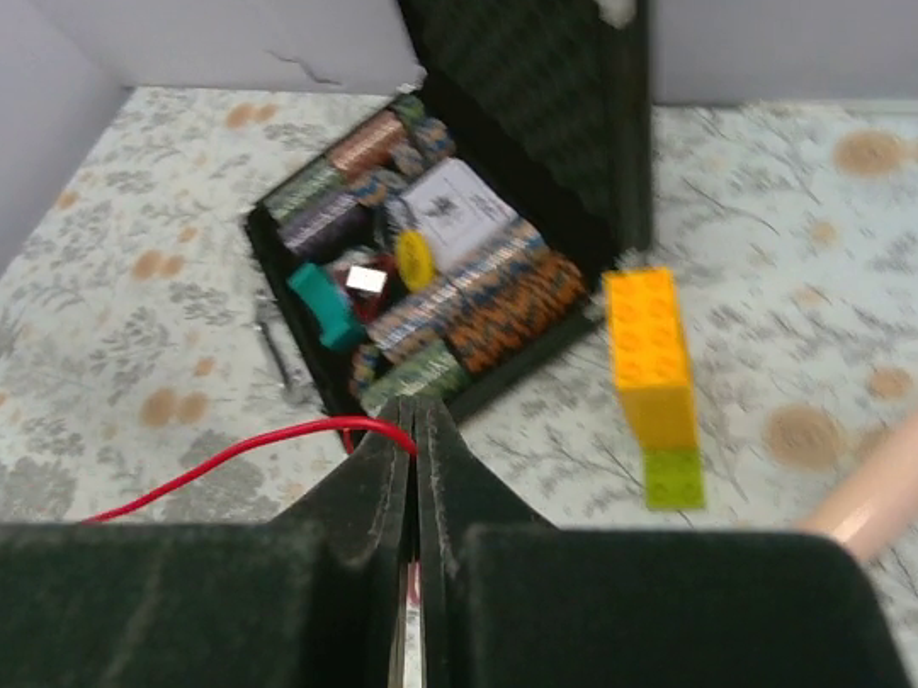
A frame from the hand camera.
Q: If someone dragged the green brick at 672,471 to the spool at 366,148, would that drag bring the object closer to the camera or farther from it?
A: farther
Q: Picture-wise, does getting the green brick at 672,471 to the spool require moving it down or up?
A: up
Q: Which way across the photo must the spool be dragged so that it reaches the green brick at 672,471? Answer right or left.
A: right
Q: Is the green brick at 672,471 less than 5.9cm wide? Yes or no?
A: yes
